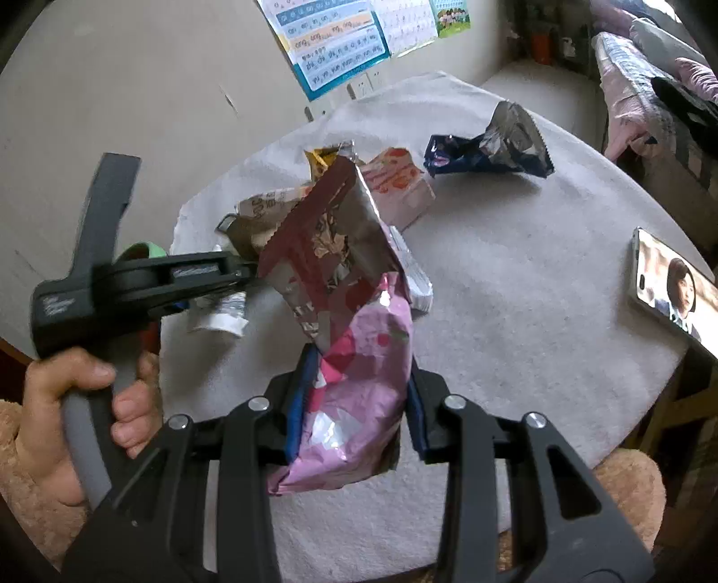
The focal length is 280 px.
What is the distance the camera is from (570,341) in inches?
5.33

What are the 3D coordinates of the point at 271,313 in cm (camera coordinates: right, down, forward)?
(-7.2, 2.6, 22.1)

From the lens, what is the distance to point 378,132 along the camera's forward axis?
319mm

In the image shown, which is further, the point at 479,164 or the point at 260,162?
the point at 260,162

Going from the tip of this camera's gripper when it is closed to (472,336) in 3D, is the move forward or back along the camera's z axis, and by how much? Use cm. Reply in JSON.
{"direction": "forward", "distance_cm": 3.3}

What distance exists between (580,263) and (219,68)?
712mm

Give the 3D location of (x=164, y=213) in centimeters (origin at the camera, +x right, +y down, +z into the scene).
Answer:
(-43.7, -15.7, 50.0)

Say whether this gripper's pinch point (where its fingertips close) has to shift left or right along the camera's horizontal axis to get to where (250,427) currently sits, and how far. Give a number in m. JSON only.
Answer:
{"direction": "left", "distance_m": 0.030}

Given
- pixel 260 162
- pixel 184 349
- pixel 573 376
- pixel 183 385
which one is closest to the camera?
pixel 573 376

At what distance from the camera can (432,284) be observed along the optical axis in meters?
0.190

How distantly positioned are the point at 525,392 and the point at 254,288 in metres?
0.231

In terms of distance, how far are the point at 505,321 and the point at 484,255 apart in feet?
0.174

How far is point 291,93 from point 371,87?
0.311 m

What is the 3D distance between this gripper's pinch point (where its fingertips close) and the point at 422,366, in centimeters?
5.4

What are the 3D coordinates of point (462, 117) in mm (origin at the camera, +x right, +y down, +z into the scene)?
(134, -210, 288)

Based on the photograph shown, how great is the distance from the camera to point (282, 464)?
0.205 feet

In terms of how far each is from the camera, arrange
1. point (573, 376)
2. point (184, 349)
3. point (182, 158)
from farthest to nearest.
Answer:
1. point (182, 158)
2. point (184, 349)
3. point (573, 376)

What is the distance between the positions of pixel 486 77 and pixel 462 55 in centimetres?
35.8

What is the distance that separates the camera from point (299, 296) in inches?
4.97

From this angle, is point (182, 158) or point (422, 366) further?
point (182, 158)

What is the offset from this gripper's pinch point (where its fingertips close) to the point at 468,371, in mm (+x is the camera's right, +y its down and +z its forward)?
(66, 18, 22)

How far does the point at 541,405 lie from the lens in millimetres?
124

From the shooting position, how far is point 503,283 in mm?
172

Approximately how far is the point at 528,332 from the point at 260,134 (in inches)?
27.16

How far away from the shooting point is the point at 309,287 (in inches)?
4.86

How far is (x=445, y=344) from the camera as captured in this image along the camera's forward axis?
16.5 cm

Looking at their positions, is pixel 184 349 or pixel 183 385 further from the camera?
pixel 184 349
